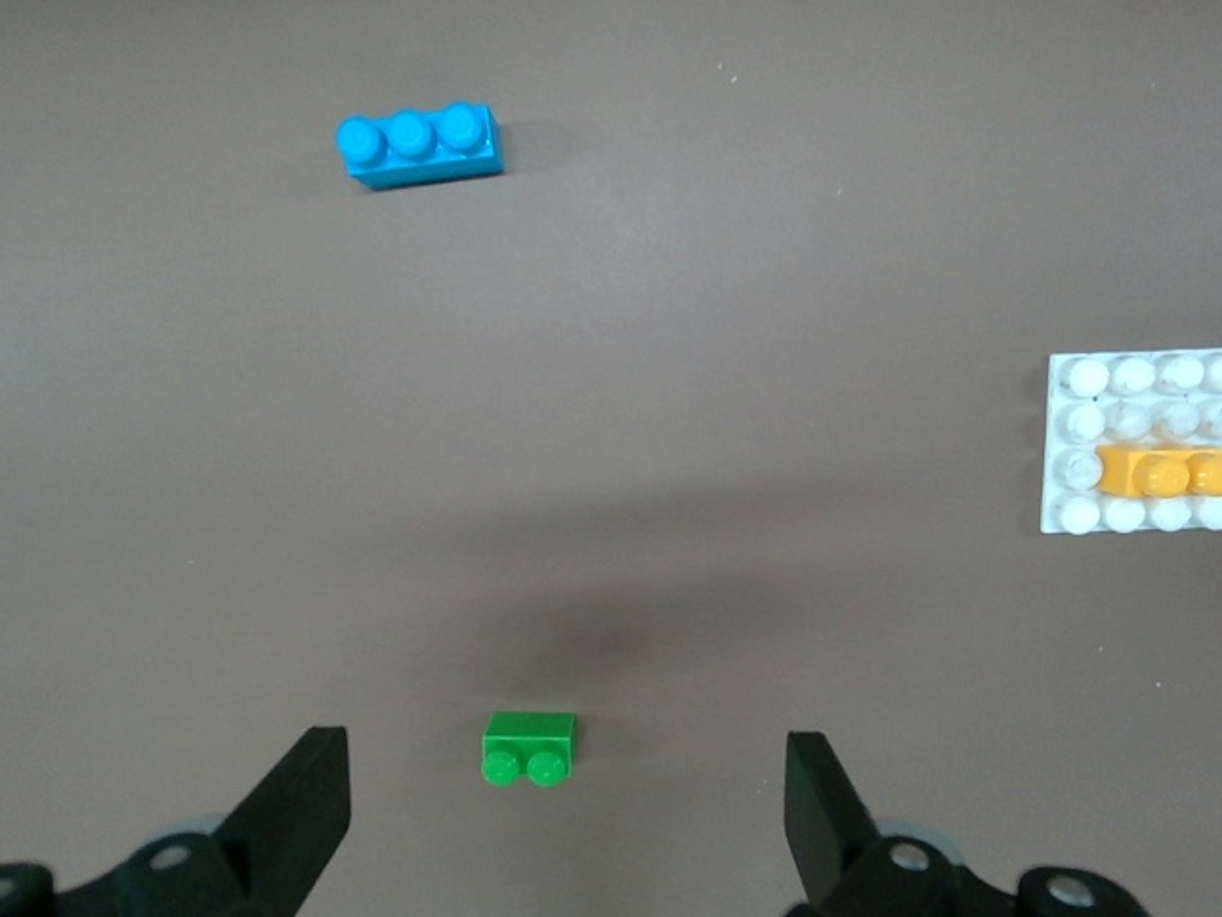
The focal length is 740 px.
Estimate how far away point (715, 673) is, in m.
0.552
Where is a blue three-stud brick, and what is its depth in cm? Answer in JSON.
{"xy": [409, 148], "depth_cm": 45.0}
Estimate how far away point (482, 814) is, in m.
0.573
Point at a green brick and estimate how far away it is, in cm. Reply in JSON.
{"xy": [524, 744], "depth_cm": 52.0}
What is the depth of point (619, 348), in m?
0.516
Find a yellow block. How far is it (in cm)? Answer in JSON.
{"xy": [1135, 472], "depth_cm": 48.2}
